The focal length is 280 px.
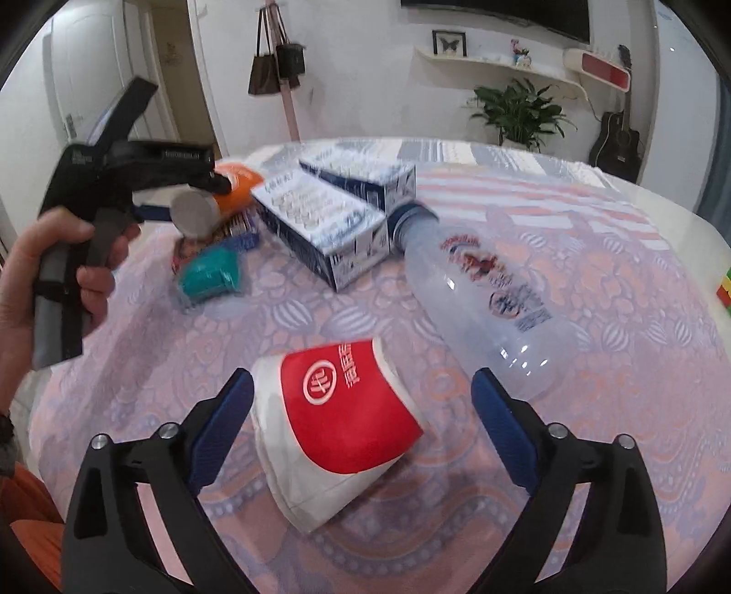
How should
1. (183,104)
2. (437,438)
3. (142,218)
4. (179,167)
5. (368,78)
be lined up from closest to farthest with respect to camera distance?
(437,438) → (179,167) → (142,218) → (368,78) → (183,104)

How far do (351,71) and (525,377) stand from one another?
5.626 ft

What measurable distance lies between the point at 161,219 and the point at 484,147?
1.706 feet

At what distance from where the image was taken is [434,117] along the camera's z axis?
135.6 cm

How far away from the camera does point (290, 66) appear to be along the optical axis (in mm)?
1002

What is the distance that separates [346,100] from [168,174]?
5.255ft

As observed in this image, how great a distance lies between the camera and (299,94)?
1.35 metres

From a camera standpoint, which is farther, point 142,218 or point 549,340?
point 142,218

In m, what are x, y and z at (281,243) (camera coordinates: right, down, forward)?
(-0.079, -0.050, 0.255)

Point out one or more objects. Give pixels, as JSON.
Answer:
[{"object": "clear plastic bottle", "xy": [484, 292]}, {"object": "red-and-white paper cup", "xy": [338, 425]}]

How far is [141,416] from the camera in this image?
0.14 metres

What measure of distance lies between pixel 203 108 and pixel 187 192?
352.4 cm

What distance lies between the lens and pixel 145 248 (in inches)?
11.26

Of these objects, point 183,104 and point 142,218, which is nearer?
point 142,218

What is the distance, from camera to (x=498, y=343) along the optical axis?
0.12 metres

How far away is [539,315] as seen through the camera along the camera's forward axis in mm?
117

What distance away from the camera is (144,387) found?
15.4 centimetres

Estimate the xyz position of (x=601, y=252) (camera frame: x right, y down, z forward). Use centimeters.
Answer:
(24.0, -4.5, 21.0)
